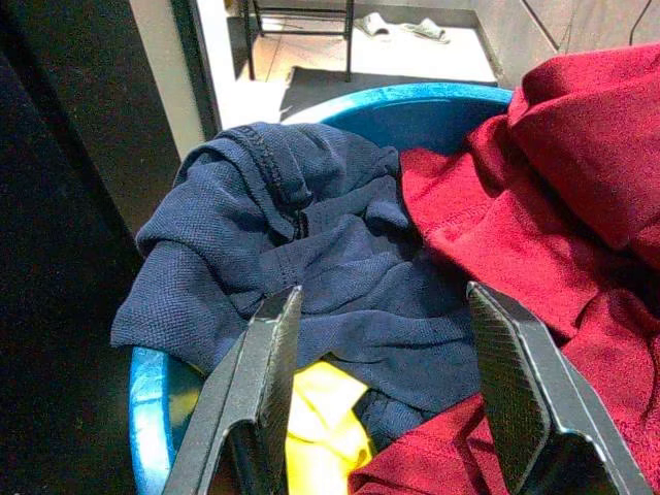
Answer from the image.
Input: Which would the camera see as farther away: the navy shirt located at column 299, row 257 or the surface at column 555, row 456?
Output: the navy shirt located at column 299, row 257
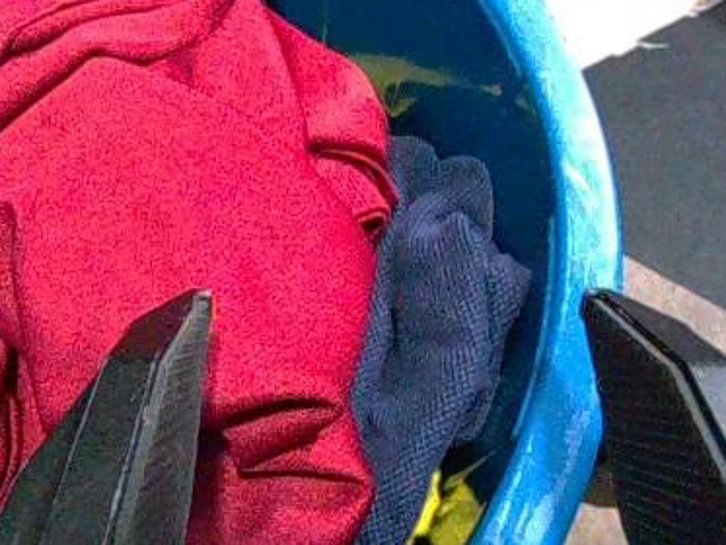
Input: Which would the camera see as farther away: the tub wall located at column 551, row 244 or the surface at column 6, row 460?
Output: the tub wall located at column 551, row 244
